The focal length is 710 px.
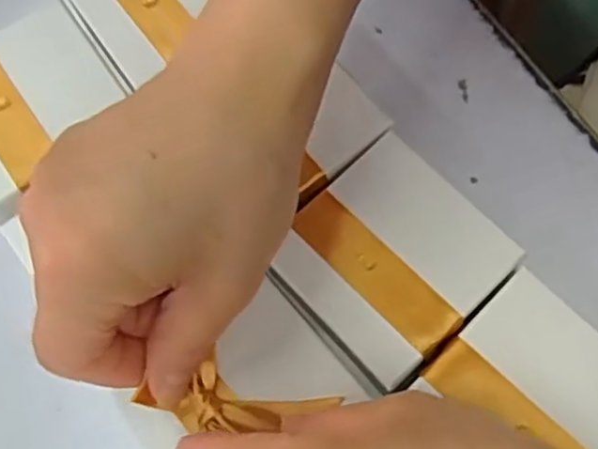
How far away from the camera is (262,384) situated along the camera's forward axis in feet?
0.804

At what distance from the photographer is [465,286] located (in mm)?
253

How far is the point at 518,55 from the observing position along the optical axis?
306mm

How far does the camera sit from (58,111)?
11.05 inches

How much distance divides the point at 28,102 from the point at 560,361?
222mm

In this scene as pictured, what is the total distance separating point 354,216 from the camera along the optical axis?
261mm

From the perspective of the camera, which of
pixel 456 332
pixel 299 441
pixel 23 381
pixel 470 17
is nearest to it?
pixel 299 441

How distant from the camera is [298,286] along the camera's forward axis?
0.832ft

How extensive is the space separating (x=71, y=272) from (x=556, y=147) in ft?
0.665

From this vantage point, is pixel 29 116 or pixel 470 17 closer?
pixel 29 116

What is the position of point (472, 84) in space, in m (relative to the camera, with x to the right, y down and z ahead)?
(0.075, -0.061, 0.304)

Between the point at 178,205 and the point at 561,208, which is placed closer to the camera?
the point at 178,205

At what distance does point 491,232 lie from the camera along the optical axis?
258 millimetres

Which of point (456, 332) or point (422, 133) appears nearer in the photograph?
point (456, 332)

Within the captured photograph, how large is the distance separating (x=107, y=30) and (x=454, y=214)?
0.521ft

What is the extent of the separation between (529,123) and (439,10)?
2.55 inches

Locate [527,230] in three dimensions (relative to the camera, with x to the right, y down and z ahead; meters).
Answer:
(0.092, 0.002, 0.283)

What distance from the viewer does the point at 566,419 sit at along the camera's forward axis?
0.768 ft

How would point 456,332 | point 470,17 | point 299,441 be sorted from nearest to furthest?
point 299,441 → point 456,332 → point 470,17

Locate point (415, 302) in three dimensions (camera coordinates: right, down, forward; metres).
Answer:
(0.041, 0.028, 0.252)

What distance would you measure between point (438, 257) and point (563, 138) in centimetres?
8.5

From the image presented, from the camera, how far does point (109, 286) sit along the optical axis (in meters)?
0.189

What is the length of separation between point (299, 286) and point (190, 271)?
63 millimetres
